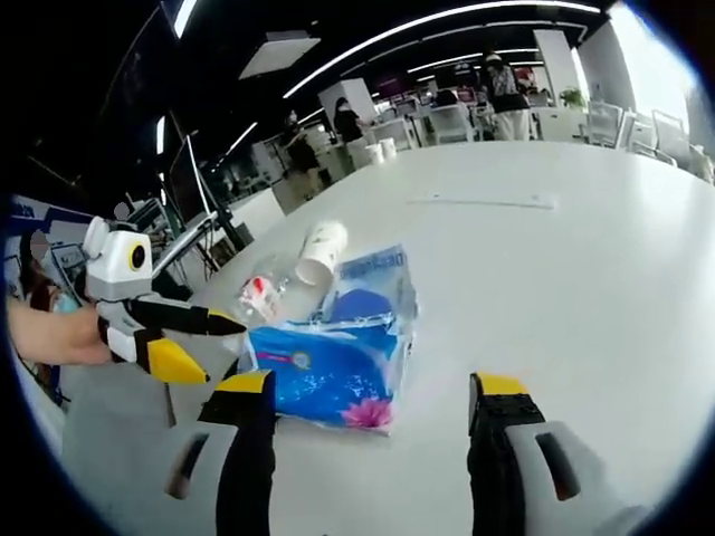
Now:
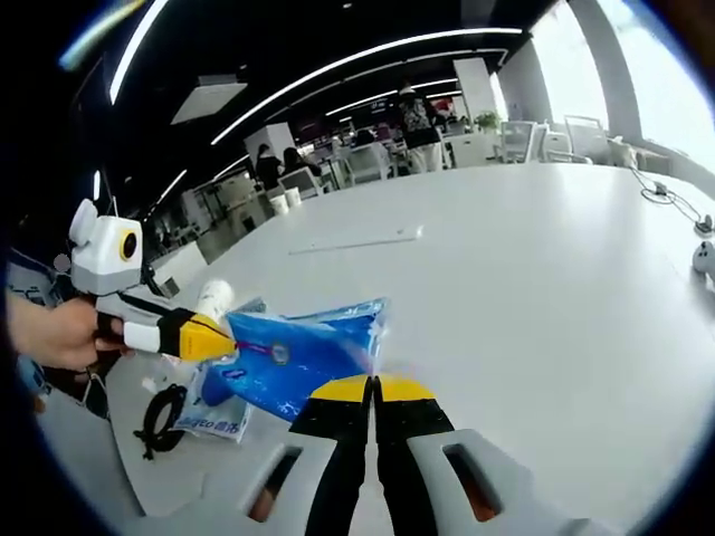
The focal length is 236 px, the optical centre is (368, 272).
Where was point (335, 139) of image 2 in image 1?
[413, 97]
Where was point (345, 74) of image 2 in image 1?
[423, 33]
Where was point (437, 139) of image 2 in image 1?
[526, 106]
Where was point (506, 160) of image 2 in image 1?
[592, 141]
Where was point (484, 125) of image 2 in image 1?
[569, 101]
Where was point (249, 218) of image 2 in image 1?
[325, 169]
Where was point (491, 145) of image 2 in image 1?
[576, 123]
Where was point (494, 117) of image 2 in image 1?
[579, 95]
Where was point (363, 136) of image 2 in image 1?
[444, 97]
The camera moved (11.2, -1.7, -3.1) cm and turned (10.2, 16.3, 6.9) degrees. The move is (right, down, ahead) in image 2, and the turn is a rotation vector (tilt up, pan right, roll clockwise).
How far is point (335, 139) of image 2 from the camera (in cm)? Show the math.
Same point in image 1: (413, 97)
Lens distortion: too large to triangulate
Depth ~ 325.4 cm
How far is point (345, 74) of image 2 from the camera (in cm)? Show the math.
Same point in image 1: (423, 33)
Lens distortion: too large to triangulate
Depth ~ 371.6 cm
